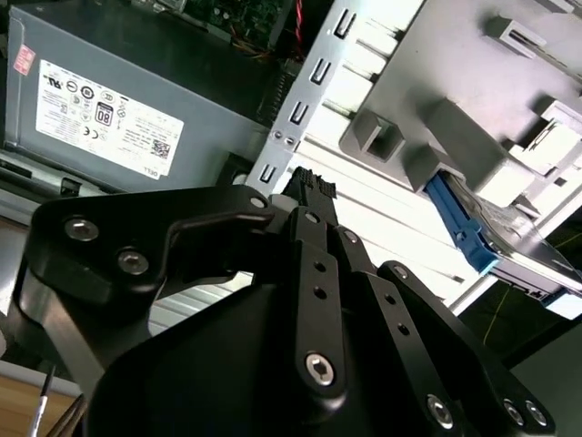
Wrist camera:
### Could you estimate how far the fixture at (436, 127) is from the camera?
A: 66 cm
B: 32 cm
B

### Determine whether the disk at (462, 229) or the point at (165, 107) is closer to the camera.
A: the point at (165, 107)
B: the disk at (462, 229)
A

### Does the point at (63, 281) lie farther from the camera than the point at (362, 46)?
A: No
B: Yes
A

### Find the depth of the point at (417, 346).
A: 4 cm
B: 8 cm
B

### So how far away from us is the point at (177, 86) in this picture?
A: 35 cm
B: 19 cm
B

